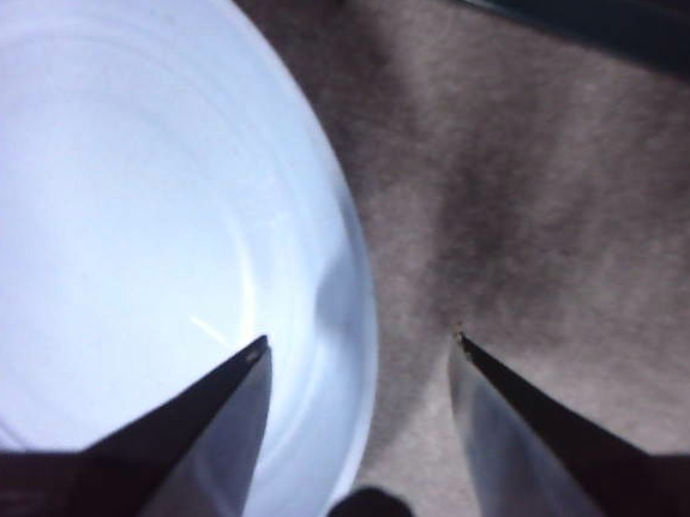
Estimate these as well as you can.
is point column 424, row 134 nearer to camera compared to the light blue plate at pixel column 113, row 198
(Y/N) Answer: Y.
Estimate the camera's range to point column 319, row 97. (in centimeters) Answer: Roughly 13.4 cm.
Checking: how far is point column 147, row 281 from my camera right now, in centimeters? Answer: Somewhere near 16.4 cm.
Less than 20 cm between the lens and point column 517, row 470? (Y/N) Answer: Y.
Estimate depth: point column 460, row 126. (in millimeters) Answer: I'd say 125 mm.
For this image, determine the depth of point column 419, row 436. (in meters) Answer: Around 0.149 m.
